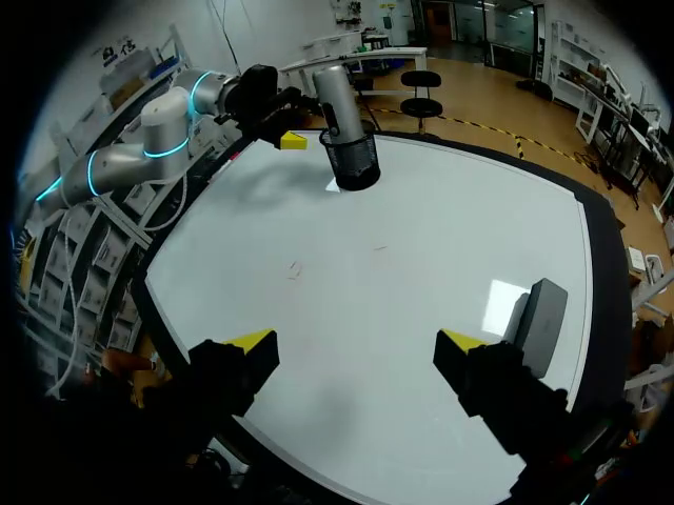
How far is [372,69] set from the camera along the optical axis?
10.034 feet

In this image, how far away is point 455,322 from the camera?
0.23m

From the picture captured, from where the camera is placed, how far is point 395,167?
1.248 feet

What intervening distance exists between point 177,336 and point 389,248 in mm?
398

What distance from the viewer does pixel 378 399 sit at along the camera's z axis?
0.662 ft

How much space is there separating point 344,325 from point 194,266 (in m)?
0.33

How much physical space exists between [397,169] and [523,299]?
29.7 cm

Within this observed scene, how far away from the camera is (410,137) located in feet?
1.40

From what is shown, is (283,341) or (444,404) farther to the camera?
(283,341)

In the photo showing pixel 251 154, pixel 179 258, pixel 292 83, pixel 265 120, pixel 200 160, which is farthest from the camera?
pixel 292 83

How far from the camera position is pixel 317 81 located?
0.819 feet

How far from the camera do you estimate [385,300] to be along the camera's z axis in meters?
0.26

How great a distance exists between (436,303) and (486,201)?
19.1 centimetres

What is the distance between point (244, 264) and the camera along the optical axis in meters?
0.34

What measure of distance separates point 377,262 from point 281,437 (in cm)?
26.3

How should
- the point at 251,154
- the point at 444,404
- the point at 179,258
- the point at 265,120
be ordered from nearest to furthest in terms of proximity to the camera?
1. the point at 444,404
2. the point at 265,120
3. the point at 179,258
4. the point at 251,154

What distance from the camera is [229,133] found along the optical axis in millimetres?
1623

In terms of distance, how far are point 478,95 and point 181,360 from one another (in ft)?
11.87

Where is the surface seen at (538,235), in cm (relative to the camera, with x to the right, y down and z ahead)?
(28.6, -2.7, 25.0)

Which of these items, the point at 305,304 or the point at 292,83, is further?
the point at 292,83

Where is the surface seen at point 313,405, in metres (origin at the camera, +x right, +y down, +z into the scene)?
(-0.045, 0.177, 0.209)

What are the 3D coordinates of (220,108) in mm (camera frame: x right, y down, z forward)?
(-233, -256, 280)

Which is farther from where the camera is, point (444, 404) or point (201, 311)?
point (201, 311)
